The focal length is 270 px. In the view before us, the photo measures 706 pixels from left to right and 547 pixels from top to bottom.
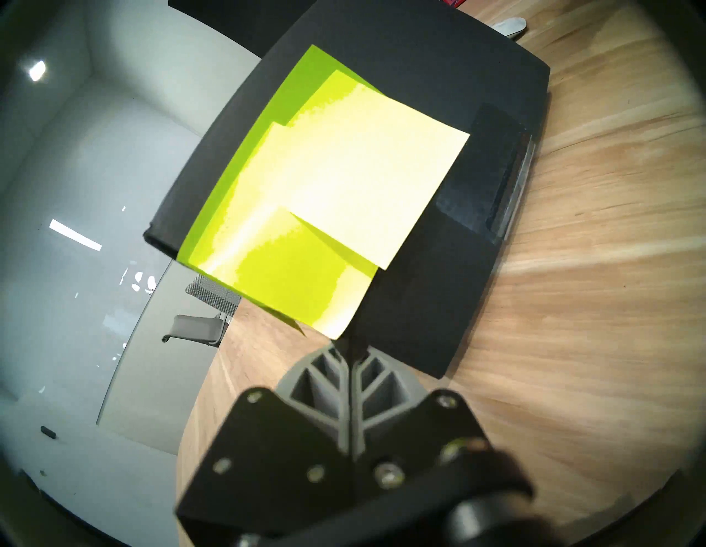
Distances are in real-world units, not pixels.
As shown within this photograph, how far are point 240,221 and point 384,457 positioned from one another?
0.345ft

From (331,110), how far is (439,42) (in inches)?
3.45

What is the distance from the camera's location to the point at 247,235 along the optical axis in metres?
0.116

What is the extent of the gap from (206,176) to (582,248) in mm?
175

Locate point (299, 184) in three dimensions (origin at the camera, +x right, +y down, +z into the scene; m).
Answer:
(-0.023, -0.039, 0.118)

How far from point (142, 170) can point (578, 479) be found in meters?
3.039

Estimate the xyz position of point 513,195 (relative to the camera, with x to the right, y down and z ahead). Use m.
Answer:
(0.088, -0.041, 0.137)

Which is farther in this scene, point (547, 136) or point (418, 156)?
point (547, 136)

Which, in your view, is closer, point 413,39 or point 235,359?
point 413,39

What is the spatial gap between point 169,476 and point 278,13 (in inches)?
118.51

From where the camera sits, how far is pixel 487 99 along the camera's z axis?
14.2 centimetres

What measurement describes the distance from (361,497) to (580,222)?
5.62 inches

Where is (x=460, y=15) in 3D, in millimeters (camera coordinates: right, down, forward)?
(74, -174, 147)

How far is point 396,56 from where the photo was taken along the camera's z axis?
132 mm

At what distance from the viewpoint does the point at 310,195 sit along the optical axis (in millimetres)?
118

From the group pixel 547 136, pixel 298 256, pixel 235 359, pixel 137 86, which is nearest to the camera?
pixel 298 256

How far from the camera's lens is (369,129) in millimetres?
123

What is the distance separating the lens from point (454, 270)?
0.131 metres

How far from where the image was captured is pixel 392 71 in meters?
0.131

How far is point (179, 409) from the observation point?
2.184 metres

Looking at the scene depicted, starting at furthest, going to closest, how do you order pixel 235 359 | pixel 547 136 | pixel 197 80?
pixel 197 80
pixel 235 359
pixel 547 136

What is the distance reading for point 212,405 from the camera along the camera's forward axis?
523 mm

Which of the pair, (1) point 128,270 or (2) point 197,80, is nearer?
(2) point 197,80
